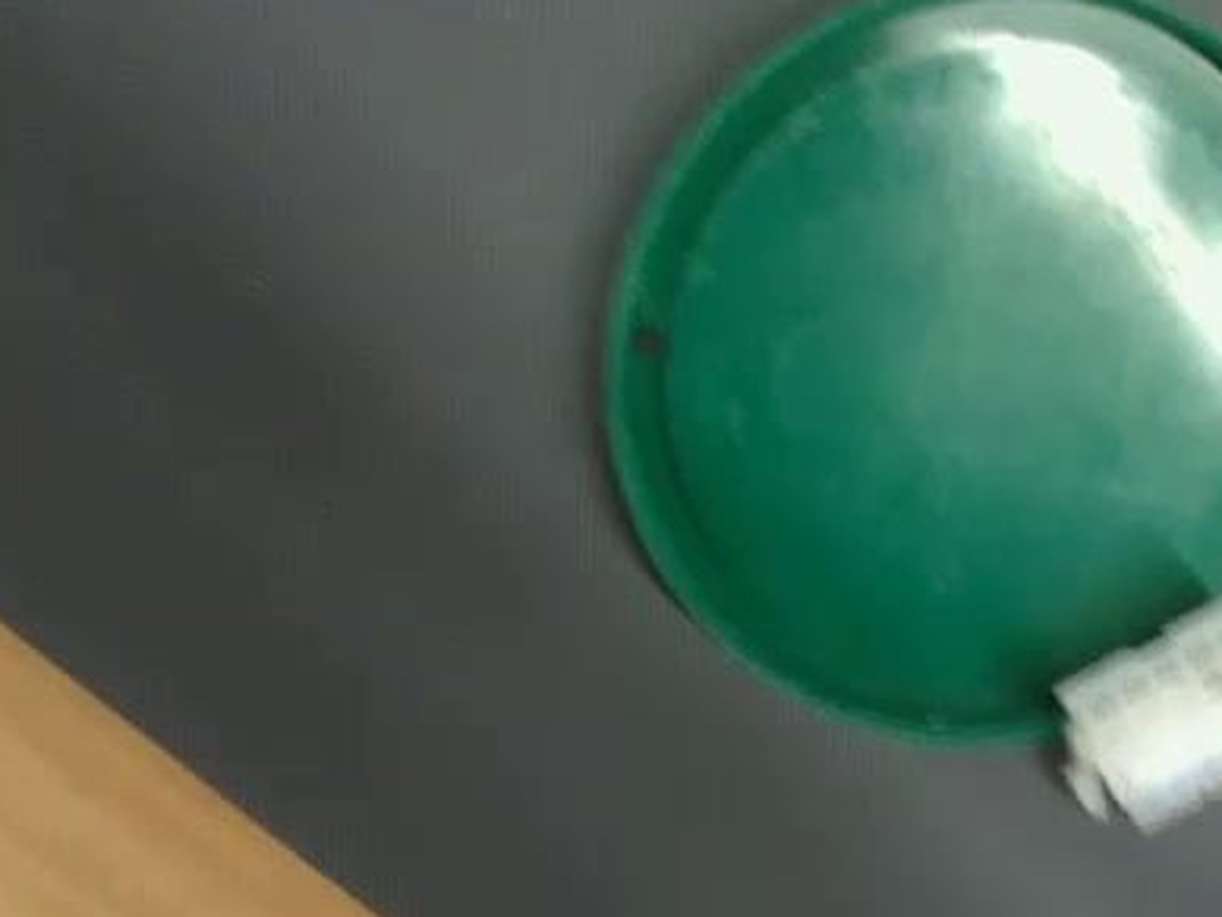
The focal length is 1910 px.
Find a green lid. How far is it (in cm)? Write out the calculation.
Position in the image: (996, 322)
Edges: (797, 41), (1154, 628)
Apparent span = sqrt((1154 - 797)^2 + (628 - 41)^2) = 687 px
Physical span: about 7.8 cm
Distance from the camera = focal length * physical span / apparent span = 1910 * 7.8 / 687 = 21.7 cm
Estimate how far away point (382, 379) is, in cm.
21.6
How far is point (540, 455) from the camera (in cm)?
22.0
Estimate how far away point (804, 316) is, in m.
0.213
